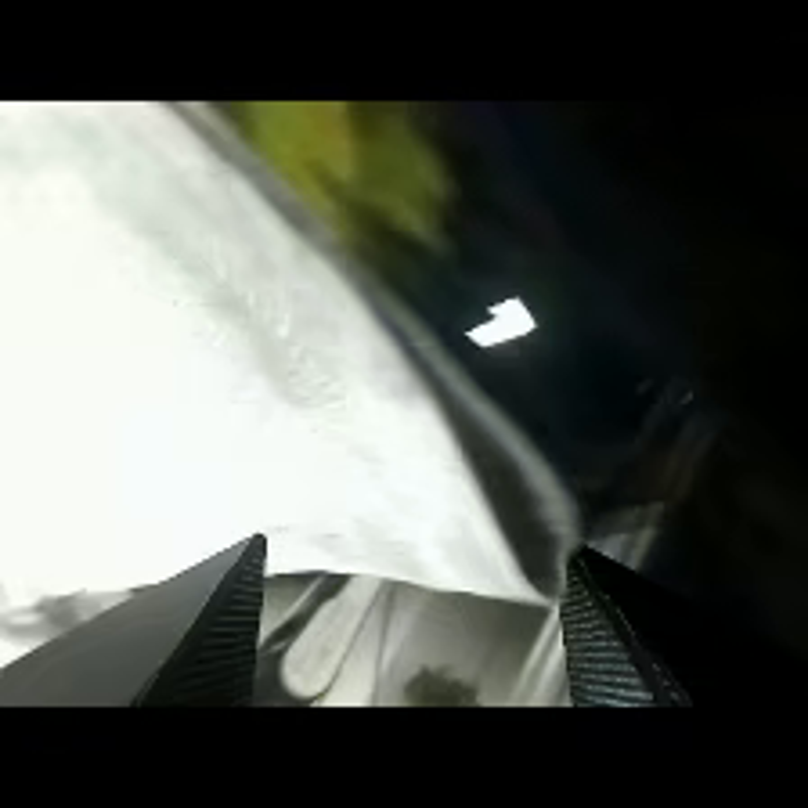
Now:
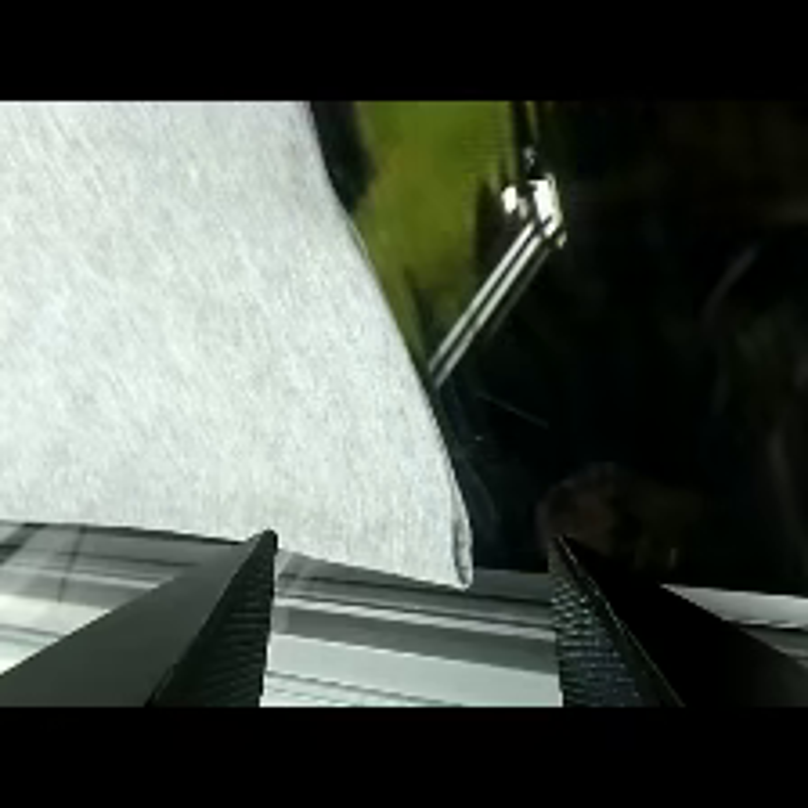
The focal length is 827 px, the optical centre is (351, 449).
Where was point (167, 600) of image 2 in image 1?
on the gripper
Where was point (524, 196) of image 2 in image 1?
moved
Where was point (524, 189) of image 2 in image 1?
moved
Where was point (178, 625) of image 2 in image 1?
on the gripper
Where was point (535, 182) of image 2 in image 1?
moved
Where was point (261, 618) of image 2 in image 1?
on the gripper
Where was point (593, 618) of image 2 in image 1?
on the gripper
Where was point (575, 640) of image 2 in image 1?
on the gripper
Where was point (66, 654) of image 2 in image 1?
on the gripper
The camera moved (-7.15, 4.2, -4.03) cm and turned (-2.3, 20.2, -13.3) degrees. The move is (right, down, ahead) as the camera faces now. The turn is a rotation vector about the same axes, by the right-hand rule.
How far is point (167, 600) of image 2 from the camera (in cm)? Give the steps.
In image 1: it moves with the camera, so can't triangulate
Depth ~ 12.9 cm
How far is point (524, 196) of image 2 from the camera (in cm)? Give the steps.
In image 1: it moved, so can't triangulate
Depth ~ 17.5 cm
